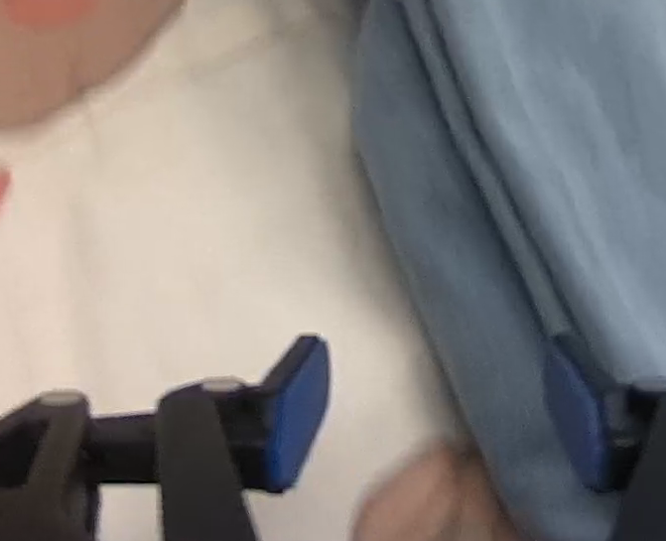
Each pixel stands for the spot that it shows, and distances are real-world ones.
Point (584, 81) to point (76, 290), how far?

roughly 17.3 cm

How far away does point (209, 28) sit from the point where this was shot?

roughly 25.2 cm

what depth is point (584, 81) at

roughly 23.0 cm

